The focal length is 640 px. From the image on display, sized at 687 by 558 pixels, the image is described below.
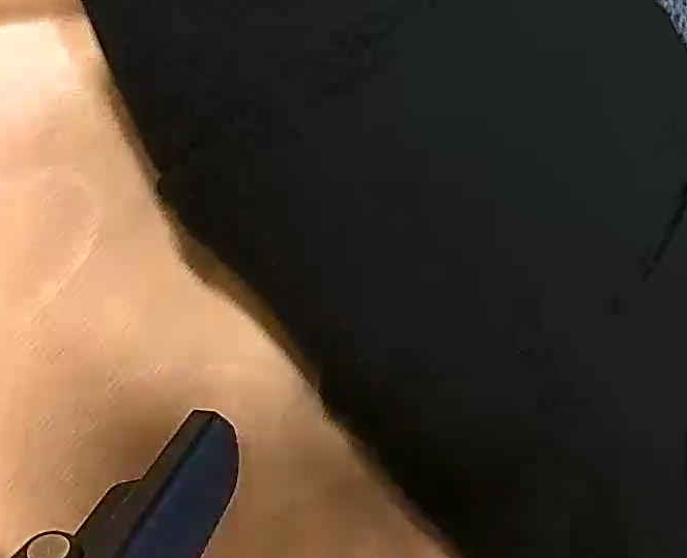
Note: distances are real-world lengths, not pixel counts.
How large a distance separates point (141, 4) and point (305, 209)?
2.30 inches

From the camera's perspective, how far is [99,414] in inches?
4.89

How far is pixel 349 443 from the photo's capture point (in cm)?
14.3

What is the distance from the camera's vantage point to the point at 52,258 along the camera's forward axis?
0.401 ft

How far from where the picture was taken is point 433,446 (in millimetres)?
142

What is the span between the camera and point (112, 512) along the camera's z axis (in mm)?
85

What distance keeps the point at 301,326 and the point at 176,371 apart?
29mm

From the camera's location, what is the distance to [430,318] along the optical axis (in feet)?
0.453

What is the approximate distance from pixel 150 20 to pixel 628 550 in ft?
0.577

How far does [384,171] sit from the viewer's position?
0.445 feet

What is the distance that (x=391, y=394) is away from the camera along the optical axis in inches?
5.49

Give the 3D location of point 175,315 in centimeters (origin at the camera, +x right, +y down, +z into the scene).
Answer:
(-3.5, 0.8, 13.1)

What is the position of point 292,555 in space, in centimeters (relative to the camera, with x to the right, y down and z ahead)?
(-1.3, 6.3, 13.6)

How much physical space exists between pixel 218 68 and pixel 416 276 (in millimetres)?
61

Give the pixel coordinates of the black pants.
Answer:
(456,158)
